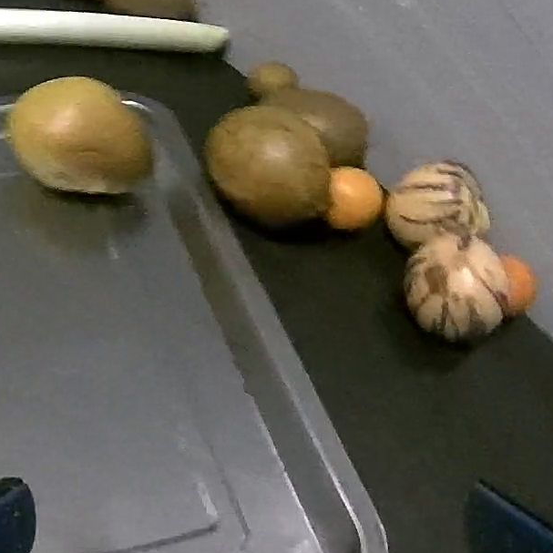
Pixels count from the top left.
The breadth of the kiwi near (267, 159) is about 5.7 centimeters.
